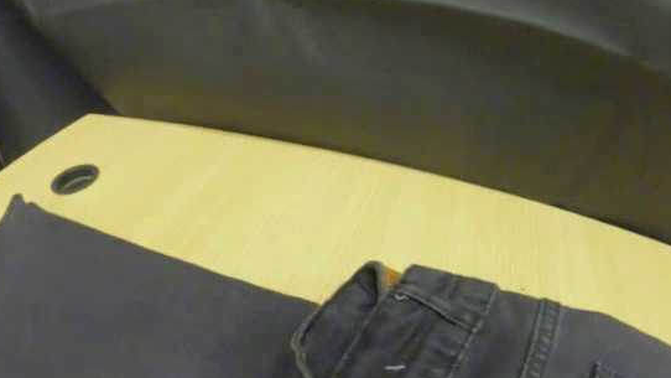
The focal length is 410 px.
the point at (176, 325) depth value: 20.0 centimeters.
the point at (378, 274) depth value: 21.6 centimeters.
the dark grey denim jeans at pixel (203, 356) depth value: 18.3 centimeters.
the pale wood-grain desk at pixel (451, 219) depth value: 33.3 centimeters.
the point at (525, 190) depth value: 37.1 centimeters.
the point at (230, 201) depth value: 33.3 centimeters.
